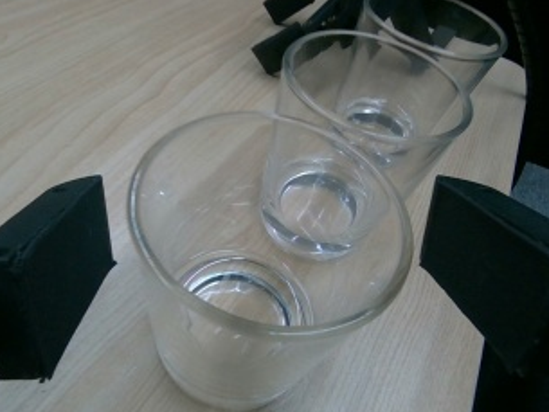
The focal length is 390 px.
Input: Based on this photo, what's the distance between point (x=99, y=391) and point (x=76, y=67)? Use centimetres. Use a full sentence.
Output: Measured point to point, point (x=99, y=391) and point (x=76, y=67) are 21.9 cm apart.
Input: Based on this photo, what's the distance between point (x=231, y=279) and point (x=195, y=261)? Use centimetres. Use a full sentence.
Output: Measured point to point, point (x=231, y=279) and point (x=195, y=261) are 1.9 cm apart.
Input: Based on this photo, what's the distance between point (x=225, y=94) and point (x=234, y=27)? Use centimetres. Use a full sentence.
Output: Measured point to point, point (x=225, y=94) and point (x=234, y=27) are 10.2 cm apart.
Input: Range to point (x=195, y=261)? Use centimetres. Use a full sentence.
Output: Point (x=195, y=261) is at a depth of 17.4 cm.
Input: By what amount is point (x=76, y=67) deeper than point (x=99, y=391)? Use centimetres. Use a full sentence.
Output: Relative to the camera, point (x=76, y=67) is deeper than point (x=99, y=391) by 12.3 cm.
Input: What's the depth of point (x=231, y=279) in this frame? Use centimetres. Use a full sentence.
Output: Along the camera's viewing axis, point (x=231, y=279) is 18.0 cm out.
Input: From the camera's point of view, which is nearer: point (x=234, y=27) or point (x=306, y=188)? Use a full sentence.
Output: Weighing point (x=234, y=27) against point (x=306, y=188) for camera distance, the nearer is point (x=306, y=188).
